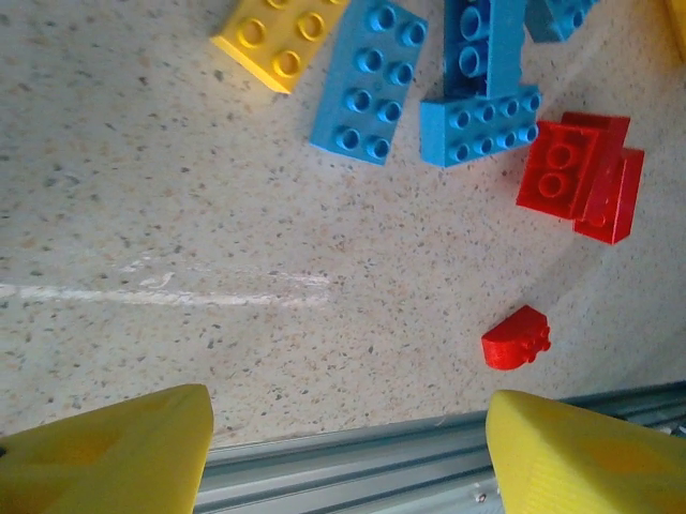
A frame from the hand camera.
How far is the studded blue brick at 370,79 in front of your fingers, counting only the direction they point? [m] Reply in plain English. Ignoring sideways offset, the studded blue brick at 370,79 is ahead of the fingertips along the gripper's axis by 0.120 m.
How far left/right must the TCP travel to sit in line with the yellow brick at 273,38? [m] Reply in plain English. Centering the tool tip on the yellow brick at 273,38 calls for a sideways translation of 0.028 m to the left.
find the forward offset of the ribbed metal rail at 354,460 from the fingertips along the tool axis
[m] Reply in plain English. Measured along the approach axis, the fingertips are short of the ribbed metal rail at 354,460 by 0.132 m.
How far to the side of the end effector does the ribbed metal rail at 354,460 lie? [m] Reply in plain English. Laterally, the ribbed metal rail at 354,460 lies away from the gripper tips by 0.004 m to the right.
Which one, up or down in the camera frame, makes the tool point straight at the yellow brick at 273,38? Reply in plain English. The gripper, to aim squarely at the yellow brick at 273,38, must move in the image up.
What is the two-direction offset between the gripper axis and the studded blue brick at 370,79? [m] Reply in plain English. The alignment correction needed for the studded blue brick at 370,79 in the end effector's frame is 0.008 m to the right and 0.060 m up.
Measured only along the gripper's pointing direction, how far away from the fingertips is the yellow brick at 273,38? [m] Reply in plain English. Projected onto the approach axis, the distance from the fingertips to the yellow brick at 273,38 comes to 0.101 m.
